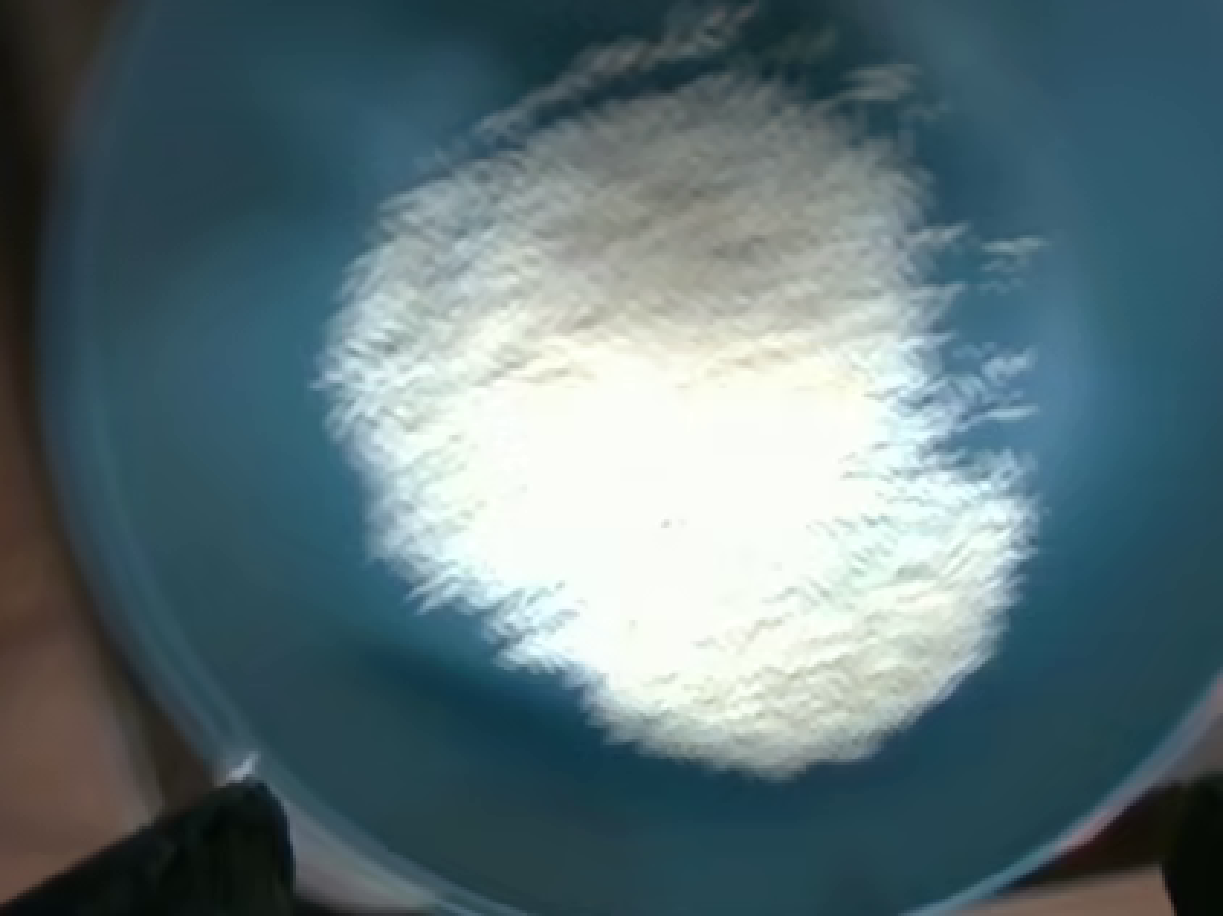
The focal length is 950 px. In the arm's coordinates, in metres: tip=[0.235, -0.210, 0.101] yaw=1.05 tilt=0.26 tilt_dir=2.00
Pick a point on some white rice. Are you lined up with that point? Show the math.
White rice: pixel (650, 410)
Going straight down, the gripper lands at: (639, 541)
Gap right in the picture ≈ 0.002 m
Gap up in the picture ≈ 0.027 m
Picture right, in the arm's axes = (cos(yaw), sin(yaw)) = (cos(1.05), sin(1.05)) = (0.498, 0.867)
Picture up, in the arm's axes = (-sin(yaw), cos(yaw)) = (-0.867, 0.498)
Move = gap right × picture right + gap up × picture up = 0.002 × (0.498, 0.867) + 0.027 × (-0.867, 0.498) = (-0.022, 0.015) m
Goal = tip + move = (0.235, -0.210) + (-0.022, 0.015) = (0.213, -0.195) m
Length of the move = √((-0.022)² + 0.015²) = 0.027 m
Lined up (within 0.02 m)? 0.027 ≥ 0.02, so no
